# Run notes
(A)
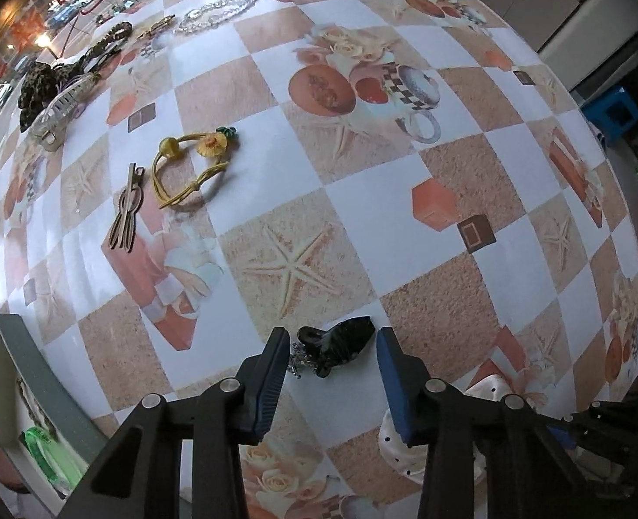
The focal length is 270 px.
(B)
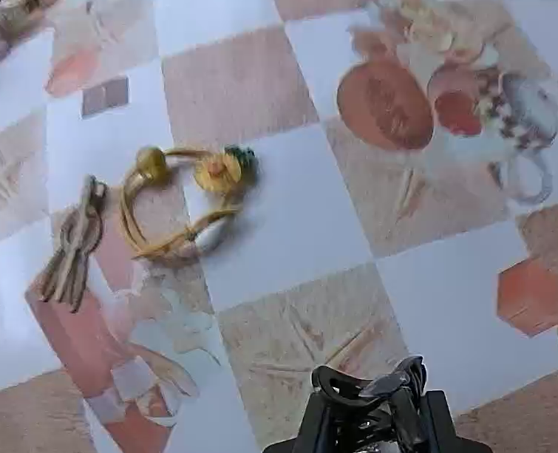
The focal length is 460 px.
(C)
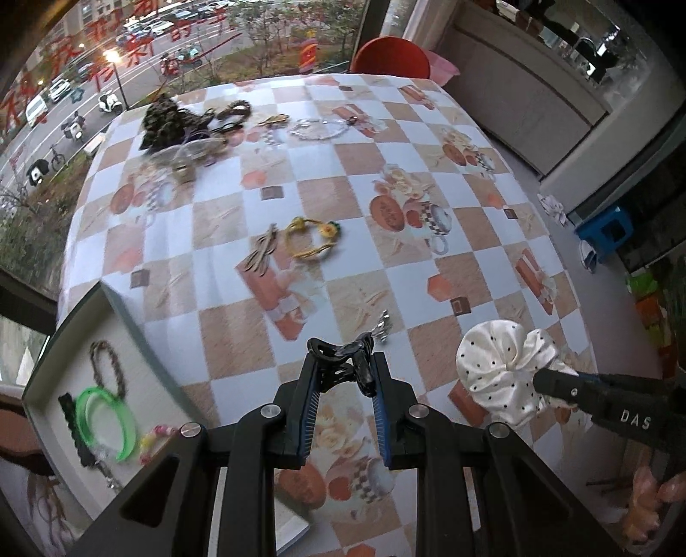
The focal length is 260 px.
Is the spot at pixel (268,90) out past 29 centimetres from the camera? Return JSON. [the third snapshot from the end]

{"answer": false}

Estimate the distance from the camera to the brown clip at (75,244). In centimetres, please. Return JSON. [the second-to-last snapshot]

{"answer_cm": 18.5}

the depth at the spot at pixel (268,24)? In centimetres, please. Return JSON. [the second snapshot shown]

{"answer_cm": 22.2}

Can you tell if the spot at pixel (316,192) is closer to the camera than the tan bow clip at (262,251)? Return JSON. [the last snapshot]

{"answer": false}

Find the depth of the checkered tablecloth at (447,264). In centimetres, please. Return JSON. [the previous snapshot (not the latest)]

{"answer_cm": 17.0}

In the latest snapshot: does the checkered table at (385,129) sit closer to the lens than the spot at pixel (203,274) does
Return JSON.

{"answer": false}

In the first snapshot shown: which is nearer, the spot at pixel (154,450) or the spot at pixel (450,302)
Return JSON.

{"answer": "spot at pixel (154,450)"}

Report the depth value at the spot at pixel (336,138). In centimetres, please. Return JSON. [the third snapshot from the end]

{"answer_cm": 14.9}

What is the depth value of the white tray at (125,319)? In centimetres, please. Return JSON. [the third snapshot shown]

{"answer_cm": 18.2}

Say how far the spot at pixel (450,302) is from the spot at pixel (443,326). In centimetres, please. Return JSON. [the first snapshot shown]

{"answer_cm": 1.4}

